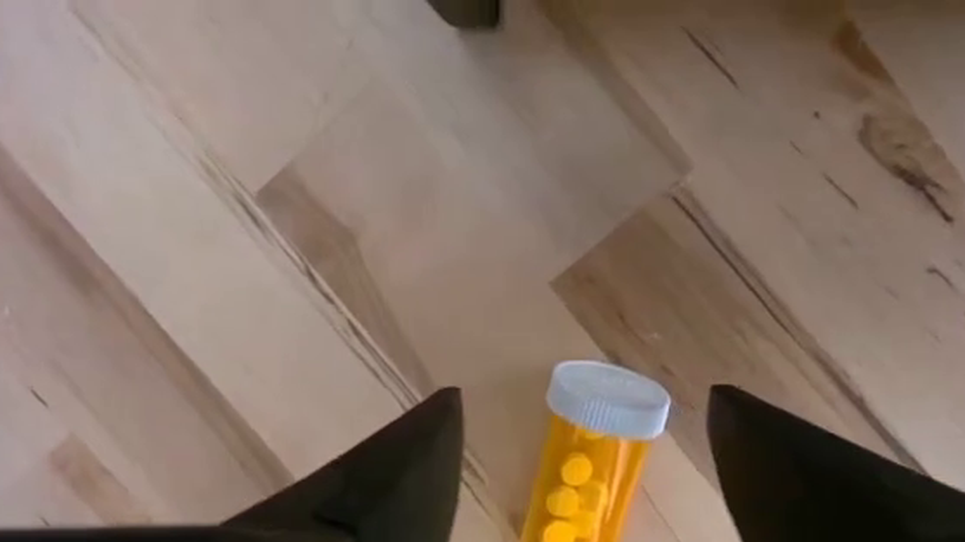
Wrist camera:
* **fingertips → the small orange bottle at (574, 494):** 3 centimetres
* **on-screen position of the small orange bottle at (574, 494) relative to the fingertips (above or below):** below
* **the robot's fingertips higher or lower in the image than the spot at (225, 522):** higher
